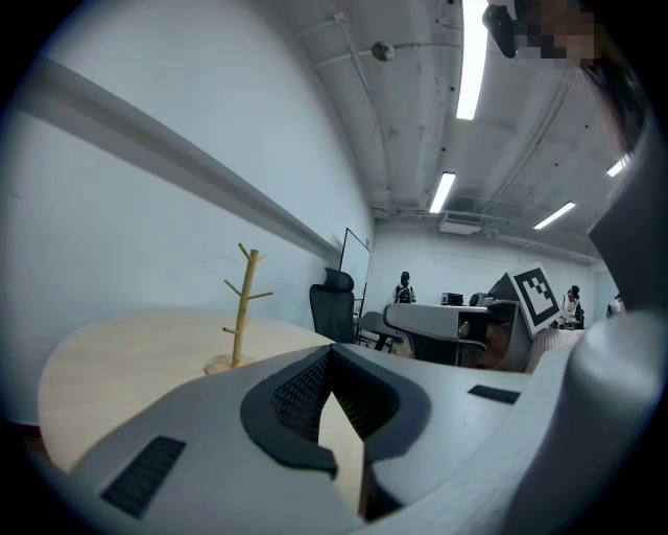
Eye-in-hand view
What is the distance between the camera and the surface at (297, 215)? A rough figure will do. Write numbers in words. one hundred twenty centimetres
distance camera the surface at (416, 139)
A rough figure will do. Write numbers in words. one hundred eighty-two centimetres
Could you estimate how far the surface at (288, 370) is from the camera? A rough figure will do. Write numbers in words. seven centimetres
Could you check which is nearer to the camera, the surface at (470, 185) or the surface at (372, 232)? the surface at (470, 185)
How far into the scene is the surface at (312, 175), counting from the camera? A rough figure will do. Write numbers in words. one hundred thirty-one centimetres
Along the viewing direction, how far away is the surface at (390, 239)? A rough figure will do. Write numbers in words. four hundred ten centimetres
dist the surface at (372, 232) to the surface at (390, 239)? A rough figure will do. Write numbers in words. fifty-nine centimetres
